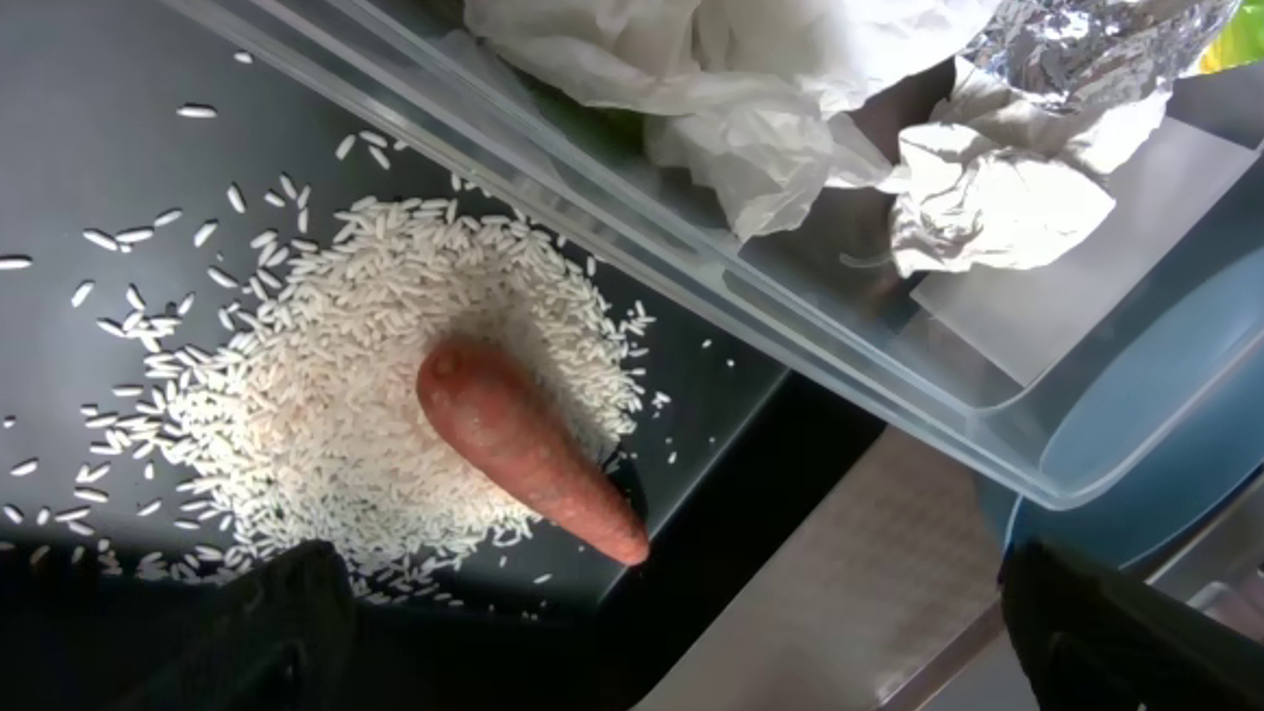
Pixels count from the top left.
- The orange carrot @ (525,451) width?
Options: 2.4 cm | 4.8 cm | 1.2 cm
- 2.4 cm
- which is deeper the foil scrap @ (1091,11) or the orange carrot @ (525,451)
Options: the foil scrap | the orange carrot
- the orange carrot
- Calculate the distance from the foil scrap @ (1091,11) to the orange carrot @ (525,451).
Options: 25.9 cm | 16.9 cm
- 16.9 cm
